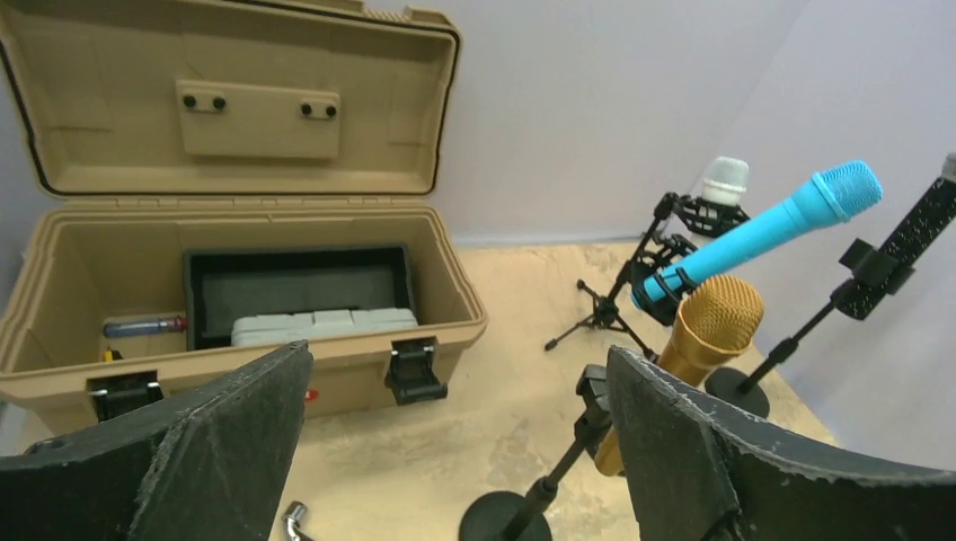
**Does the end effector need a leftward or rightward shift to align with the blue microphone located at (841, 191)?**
right

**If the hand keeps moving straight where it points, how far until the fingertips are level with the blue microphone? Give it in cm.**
23.1

